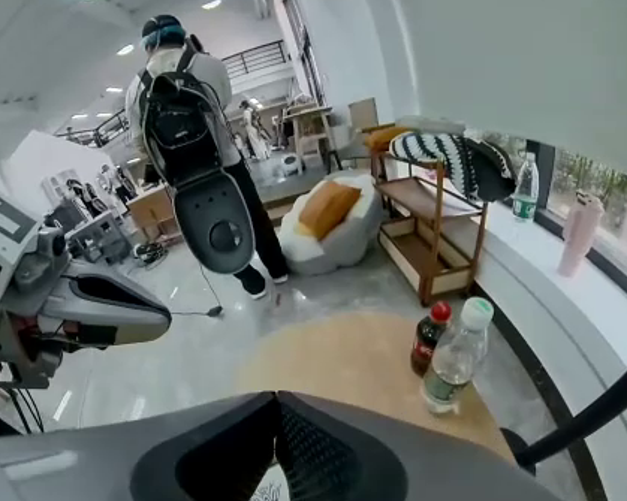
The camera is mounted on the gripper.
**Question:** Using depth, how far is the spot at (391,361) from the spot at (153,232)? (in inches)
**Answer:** 135.0 in

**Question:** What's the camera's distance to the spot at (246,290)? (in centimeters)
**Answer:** 144.8 cm

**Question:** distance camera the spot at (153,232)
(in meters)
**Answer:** 2.785 m

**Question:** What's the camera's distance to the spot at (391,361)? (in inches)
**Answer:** 16.5 in

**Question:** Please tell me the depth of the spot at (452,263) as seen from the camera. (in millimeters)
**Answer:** 1269 mm

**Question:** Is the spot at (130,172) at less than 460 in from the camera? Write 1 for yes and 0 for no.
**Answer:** 1

